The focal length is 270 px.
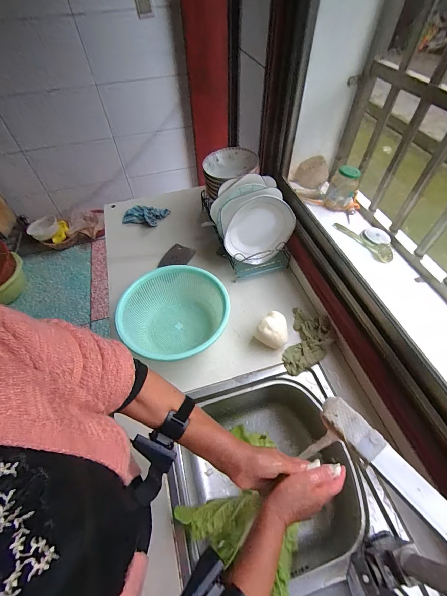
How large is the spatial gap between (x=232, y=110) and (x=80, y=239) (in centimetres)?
136.1

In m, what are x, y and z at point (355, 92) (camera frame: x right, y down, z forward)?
(0.390, -0.608, 0.796)

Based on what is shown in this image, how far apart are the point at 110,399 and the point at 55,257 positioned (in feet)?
6.433

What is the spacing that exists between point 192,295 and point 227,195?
0.298 meters

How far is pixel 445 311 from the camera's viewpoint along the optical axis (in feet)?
2.174

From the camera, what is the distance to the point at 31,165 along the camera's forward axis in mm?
1826

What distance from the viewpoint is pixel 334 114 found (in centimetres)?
87.9

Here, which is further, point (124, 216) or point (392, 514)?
point (124, 216)

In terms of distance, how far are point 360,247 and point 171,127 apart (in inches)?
67.37

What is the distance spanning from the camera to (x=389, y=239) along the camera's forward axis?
781 millimetres

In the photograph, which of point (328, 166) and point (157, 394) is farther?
point (328, 166)

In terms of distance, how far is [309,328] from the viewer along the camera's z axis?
0.724 m

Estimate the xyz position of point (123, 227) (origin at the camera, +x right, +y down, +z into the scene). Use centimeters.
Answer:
(-37.8, -26.8, 102.0)

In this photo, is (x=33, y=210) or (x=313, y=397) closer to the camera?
(x=313, y=397)

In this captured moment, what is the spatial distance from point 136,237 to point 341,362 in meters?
0.795

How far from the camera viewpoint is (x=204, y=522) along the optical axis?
18.30 inches

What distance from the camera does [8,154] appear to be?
1708 millimetres

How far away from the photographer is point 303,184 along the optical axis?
3.147 ft

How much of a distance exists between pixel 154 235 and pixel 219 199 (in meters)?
0.321

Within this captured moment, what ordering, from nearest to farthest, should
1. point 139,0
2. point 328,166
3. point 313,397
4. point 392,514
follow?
point 392,514
point 313,397
point 328,166
point 139,0

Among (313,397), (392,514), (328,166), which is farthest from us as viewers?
(328,166)

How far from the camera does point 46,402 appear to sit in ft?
0.784

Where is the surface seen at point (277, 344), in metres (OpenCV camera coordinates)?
(0.138, 0.120, 0.693)
